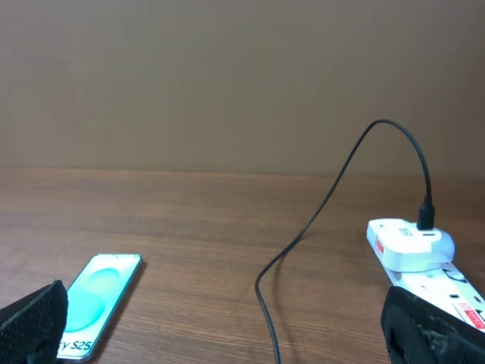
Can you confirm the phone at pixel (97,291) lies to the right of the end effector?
no
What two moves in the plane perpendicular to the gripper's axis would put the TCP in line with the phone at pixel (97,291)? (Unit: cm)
left: 14 cm, then down: 19 cm
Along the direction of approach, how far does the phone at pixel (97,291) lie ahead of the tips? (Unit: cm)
~21 cm
